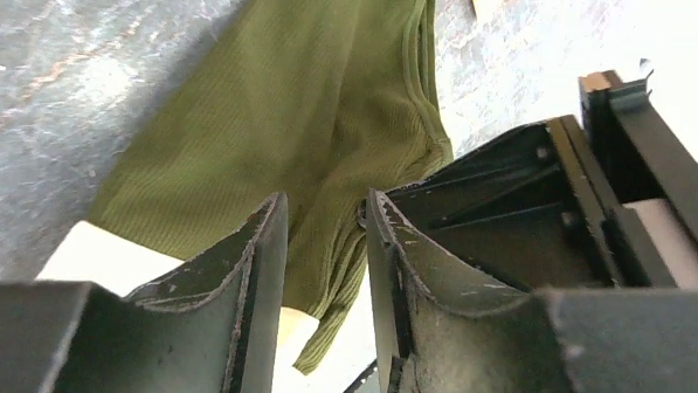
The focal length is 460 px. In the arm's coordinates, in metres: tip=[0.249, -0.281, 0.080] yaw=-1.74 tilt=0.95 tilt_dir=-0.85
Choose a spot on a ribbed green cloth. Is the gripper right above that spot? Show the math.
Ribbed green cloth: pixel (302, 73)
Where the gripper would land: (229, 167)
Gap right in the picture ≈ 0.038 m
Gap up in the picture ≈ 0.038 m
Picture right, in the arm's axes = (cos(yaw), sin(yaw)) = (cos(-1.74), sin(-1.74)) = (-0.168, -0.986)
Picture up, in the arm's axes = (-sin(yaw), cos(yaw)) = (0.986, -0.168)
Move = gap right × picture right + gap up × picture up = 0.038 × (-0.168, -0.986) + 0.038 × (0.986, -0.168) = (0.031, -0.044) m
New position = tip + move = (0.249, -0.281) + (0.031, -0.044) = (0.280, -0.325) m
Length of the move = √(0.031² + (-0.044)²) = 0.054 m
Lined up (within 0.02 m)? 0.054 ≥ 0.02, so no
